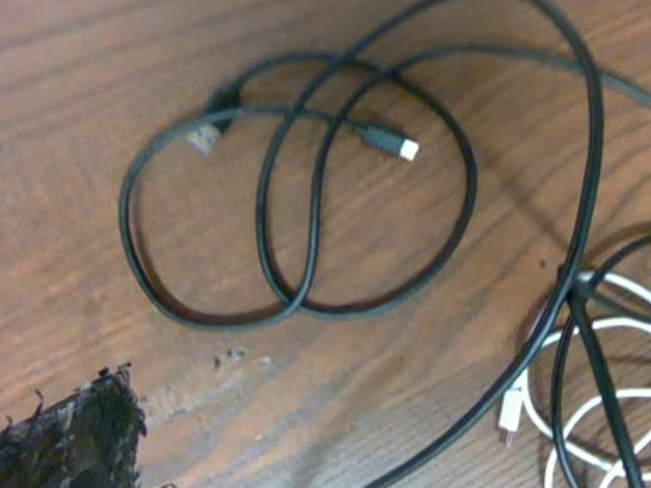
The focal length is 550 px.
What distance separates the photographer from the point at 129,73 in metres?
0.289

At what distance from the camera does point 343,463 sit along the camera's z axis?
25.5 centimetres

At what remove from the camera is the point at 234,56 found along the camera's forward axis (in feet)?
0.932

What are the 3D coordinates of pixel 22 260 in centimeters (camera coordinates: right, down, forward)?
(-14.3, 0.7, 28.4)

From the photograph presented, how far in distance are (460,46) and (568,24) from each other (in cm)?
5.8

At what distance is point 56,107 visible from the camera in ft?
0.955

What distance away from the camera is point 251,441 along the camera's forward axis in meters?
0.261

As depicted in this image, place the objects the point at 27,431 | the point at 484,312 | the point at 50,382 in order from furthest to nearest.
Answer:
the point at 50,382, the point at 484,312, the point at 27,431

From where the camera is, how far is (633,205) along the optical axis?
0.252 m

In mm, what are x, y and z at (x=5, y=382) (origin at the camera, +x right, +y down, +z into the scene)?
(-146, 64, 278)

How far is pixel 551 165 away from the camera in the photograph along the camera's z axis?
10.20 inches

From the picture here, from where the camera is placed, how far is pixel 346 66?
276 millimetres

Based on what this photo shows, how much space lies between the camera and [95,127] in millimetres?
288

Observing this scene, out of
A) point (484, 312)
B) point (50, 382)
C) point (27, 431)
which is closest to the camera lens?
point (27, 431)

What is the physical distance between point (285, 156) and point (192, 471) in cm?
15.2

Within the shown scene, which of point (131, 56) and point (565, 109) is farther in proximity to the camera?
point (131, 56)

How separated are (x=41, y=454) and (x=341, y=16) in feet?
0.827

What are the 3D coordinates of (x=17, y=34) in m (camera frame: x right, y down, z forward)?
(-0.155, -0.107, 0.298)

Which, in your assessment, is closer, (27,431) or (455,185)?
(27,431)

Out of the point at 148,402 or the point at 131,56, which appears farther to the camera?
the point at 131,56

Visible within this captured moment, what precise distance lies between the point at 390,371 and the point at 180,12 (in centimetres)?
21.0

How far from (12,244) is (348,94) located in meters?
0.178

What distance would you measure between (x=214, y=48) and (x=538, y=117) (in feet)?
0.551
